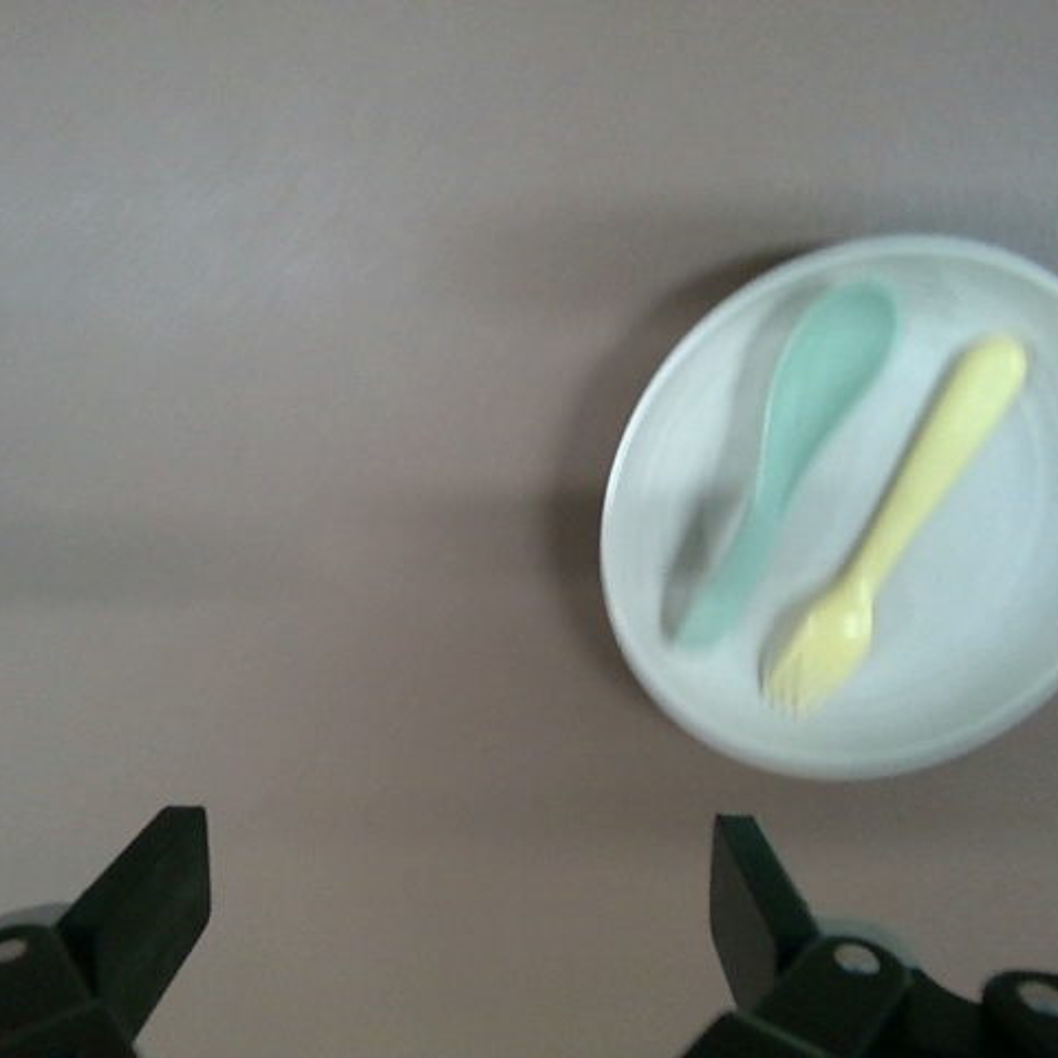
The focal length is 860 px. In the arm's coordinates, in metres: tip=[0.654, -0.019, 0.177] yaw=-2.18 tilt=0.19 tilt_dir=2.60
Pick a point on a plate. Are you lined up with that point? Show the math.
Plate: at (1006, 594)
Going straight down, the gripper lands at: (482, 573)
Offset right in the image ≈ 0.208 m
Offset up in the image ≈ -0.015 m
Image right, in the arm's axes = (cos(yaw), sin(yaw)) = (cos(-2.18), sin(-2.18)) = (-0.572, -0.820)
Image up, in the arm's axes = (-sin(yaw), cos(yaw)) = (0.820, -0.572)
Move = offset right × image right + offset up × image up = 0.208 × (-0.572, -0.820) + (-0.015) × (0.820, -0.572) = (-0.131, -0.162) m
Goal = tip + move = (0.654, -0.019) + (-0.131, -0.162) = (0.523, -0.181) m
Length of the move = √((-0.131)² + (-0.162)²) = 0.208 m
Lined up (within 0.02 m)? 0.208 ≥ 0.02, so no
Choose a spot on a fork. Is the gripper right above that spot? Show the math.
Fork: at (829, 640)
Going straight down, the gripper lands at: (482, 573)
Offset right in the image ≈ 0.135 m
Offset up in the image ≈ -0.030 m
Image right, in the arm's axes = (cos(yaw), sin(yaw)) = (cos(-2.18), sin(-2.18)) = (-0.572, -0.820)
Image up, in the arm's axes = (-sin(yaw), cos(yaw)) = (0.820, -0.572)
Move = offset right × image right + offset up × image up = 0.135 × (-0.572, -0.820) + (-0.030) × (0.820, -0.572) = (-0.102, -0.094) m
Goal = tip + move = (0.654, -0.019) + (-0.102, -0.094) = (0.552, -0.113) m
Length of the move = √((-0.102)² + (-0.094)²) = 0.139 m
Lined up (within 0.02 m)? 0.139 ≥ 0.02, so no
